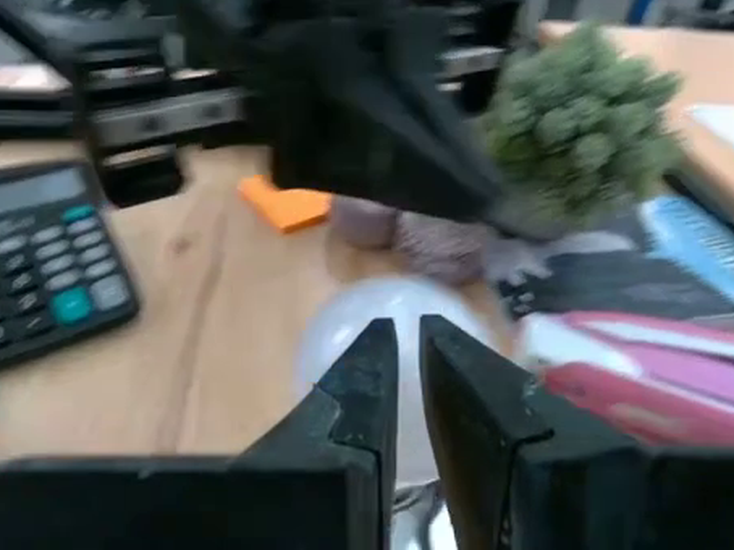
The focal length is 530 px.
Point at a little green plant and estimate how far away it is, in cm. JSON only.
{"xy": [581, 139], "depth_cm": 31.2}
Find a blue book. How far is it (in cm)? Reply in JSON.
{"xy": [660, 264], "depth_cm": 39.3}
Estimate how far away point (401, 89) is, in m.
0.175
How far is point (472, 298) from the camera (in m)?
0.362
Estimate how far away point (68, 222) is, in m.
0.352
